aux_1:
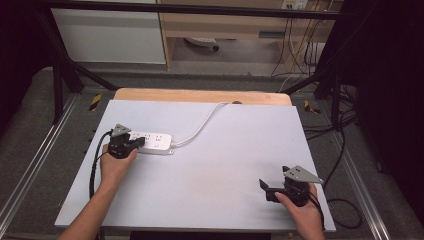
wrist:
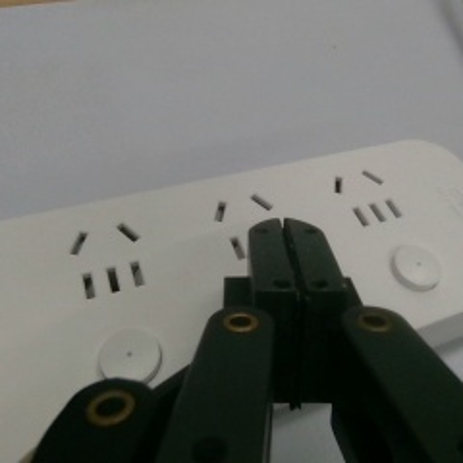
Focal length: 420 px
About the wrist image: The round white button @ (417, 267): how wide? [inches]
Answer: Approx. 0.6 inches
